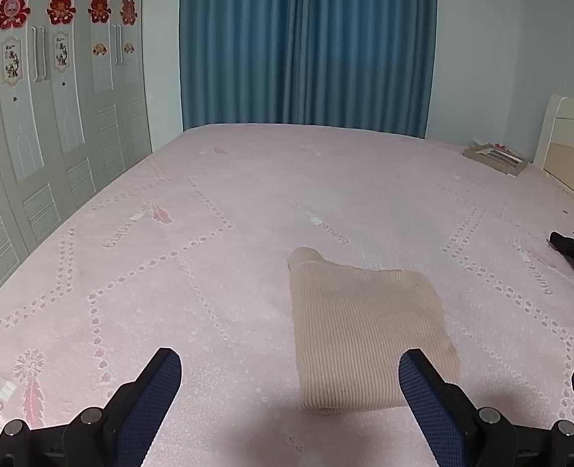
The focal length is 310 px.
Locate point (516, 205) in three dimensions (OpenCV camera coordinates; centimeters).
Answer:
(84.7, -13.1, 90.3)

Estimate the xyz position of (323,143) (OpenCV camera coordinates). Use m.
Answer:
(0.162, -0.401, 1.319)

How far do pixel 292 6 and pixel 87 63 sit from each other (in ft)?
4.611

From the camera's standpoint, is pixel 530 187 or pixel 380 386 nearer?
pixel 380 386

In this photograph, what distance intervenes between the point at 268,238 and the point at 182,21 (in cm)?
212.9

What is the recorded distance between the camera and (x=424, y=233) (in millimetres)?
678

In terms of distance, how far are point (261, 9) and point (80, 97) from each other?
53.20 inches

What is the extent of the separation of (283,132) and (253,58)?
0.977 metres

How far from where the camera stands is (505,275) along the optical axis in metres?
0.548

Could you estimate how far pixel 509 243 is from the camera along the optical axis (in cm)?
66.7

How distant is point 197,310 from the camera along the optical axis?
45.7 centimetres

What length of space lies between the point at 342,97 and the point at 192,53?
1176 mm

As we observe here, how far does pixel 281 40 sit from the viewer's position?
190.6 centimetres

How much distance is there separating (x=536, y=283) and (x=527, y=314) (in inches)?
5.40

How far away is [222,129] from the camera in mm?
1571

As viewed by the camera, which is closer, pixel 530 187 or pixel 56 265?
pixel 56 265

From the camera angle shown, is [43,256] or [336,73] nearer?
[43,256]

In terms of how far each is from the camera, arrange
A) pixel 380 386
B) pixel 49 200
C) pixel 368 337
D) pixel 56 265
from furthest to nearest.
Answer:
pixel 49 200 → pixel 56 265 → pixel 368 337 → pixel 380 386

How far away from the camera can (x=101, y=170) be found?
1.795 meters

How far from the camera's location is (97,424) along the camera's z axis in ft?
0.193

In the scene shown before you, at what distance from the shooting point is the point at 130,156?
2.135 m

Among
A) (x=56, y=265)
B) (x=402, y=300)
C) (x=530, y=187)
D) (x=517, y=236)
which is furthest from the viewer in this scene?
(x=530, y=187)

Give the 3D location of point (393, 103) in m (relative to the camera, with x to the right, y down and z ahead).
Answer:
(0.782, -0.988, 2.049)
